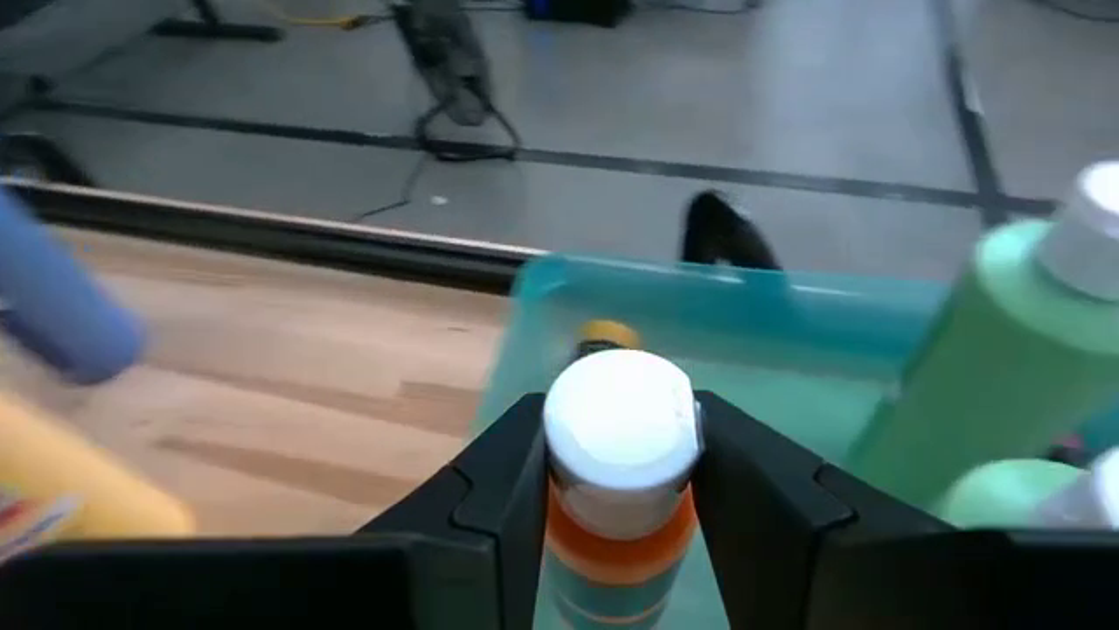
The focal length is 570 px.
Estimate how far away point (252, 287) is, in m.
0.372
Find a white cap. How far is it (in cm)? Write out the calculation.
Location: (619, 405)
Edges: (612, 351), (634, 537)
Span in pixels = sqrt((634 - 612)**2 + (537 - 351)**2) = 187 px
True span ~ 3.3 cm
Depth = focal length * true span / span in pixels = 570 * 3.3 / 187 = 10.1 cm
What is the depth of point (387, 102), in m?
2.233
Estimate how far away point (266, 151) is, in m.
2.075
